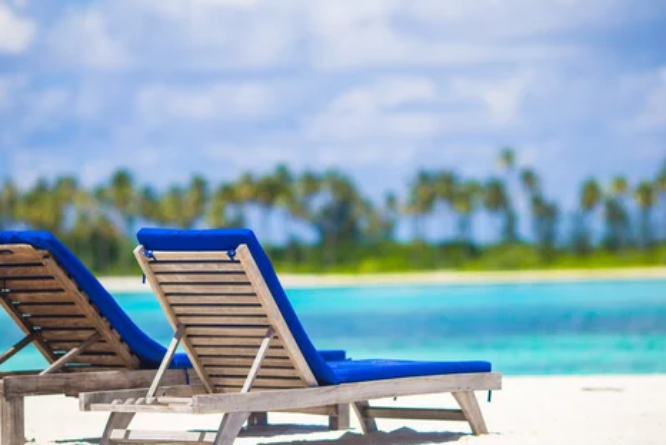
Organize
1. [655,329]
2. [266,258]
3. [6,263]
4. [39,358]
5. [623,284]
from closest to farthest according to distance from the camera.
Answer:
[266,258], [6,263], [39,358], [655,329], [623,284]

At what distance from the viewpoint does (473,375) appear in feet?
26.1

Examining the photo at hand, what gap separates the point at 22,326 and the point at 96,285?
0.78 meters

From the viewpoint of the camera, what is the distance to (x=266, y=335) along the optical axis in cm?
702

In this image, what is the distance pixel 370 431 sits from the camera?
834 centimetres

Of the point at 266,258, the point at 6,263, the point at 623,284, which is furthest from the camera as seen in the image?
the point at 623,284

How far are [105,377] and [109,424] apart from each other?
1.58 ft

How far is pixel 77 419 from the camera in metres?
9.94

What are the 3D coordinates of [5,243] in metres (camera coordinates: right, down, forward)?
(-1.79, 0.12, 7.80)

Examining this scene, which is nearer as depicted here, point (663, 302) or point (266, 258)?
point (266, 258)

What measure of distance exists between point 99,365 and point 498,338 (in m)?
18.4

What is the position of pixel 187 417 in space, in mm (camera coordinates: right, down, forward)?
(-1037, 1389, 10255)

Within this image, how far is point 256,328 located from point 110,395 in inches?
35.8

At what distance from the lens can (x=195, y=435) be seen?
287 inches

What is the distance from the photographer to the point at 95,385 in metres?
7.86

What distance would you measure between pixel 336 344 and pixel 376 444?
1773 cm

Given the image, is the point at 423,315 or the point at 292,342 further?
the point at 423,315

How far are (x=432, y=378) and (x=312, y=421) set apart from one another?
6.30ft

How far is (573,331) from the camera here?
27722mm

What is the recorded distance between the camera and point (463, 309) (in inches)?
1685

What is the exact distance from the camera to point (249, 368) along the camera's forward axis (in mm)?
7344

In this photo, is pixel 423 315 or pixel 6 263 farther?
pixel 423 315

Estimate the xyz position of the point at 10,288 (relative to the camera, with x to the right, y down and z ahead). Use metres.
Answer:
(-1.83, 0.37, 8.13)
